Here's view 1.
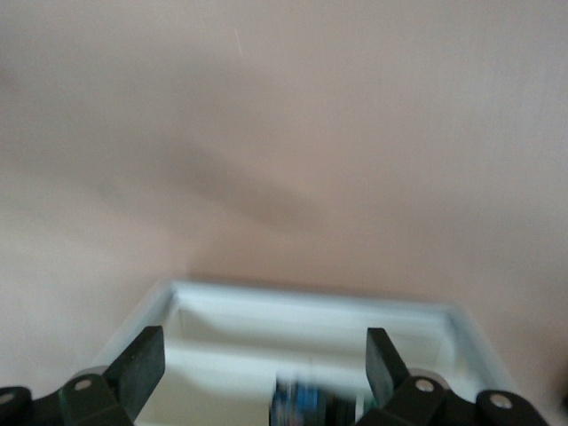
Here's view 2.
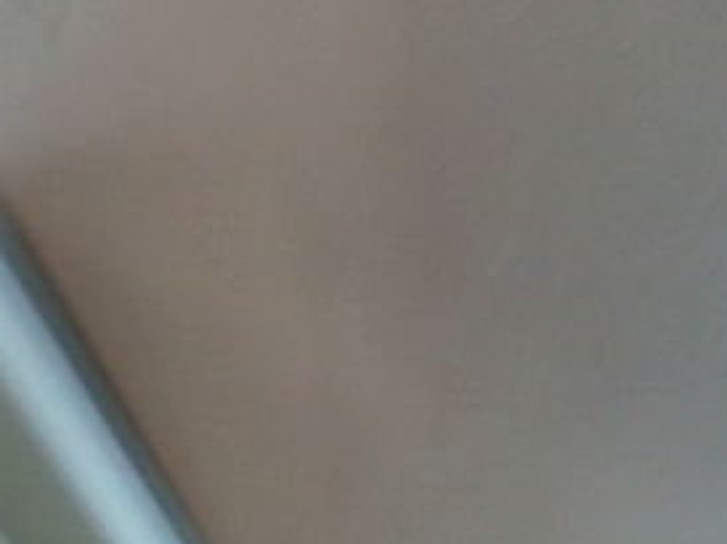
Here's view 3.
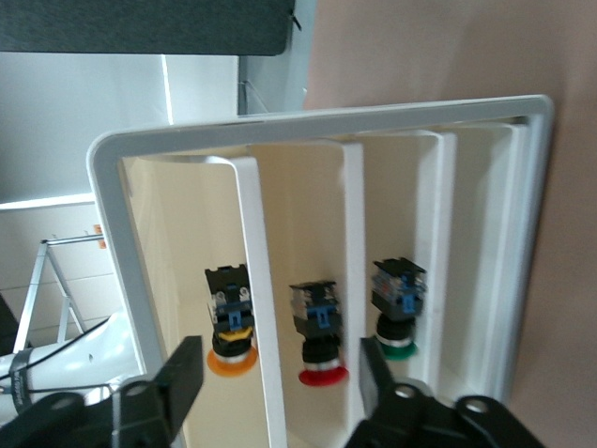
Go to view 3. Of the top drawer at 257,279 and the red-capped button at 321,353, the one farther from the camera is the red-capped button.
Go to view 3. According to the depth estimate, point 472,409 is 100 mm from the camera.
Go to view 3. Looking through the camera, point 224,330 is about 246 mm away.
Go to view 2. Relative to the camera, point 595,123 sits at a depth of 290 mm.
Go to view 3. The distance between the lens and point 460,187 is 307 mm.
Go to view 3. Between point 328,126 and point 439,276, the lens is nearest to point 328,126.
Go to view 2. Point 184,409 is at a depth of 447 mm.
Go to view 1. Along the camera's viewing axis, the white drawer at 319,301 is 310 mm out.
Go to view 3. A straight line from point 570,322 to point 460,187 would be 129 mm long.
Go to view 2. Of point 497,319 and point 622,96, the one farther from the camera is point 497,319.
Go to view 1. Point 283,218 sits 304 mm from the camera.
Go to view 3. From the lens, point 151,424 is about 89 mm away.
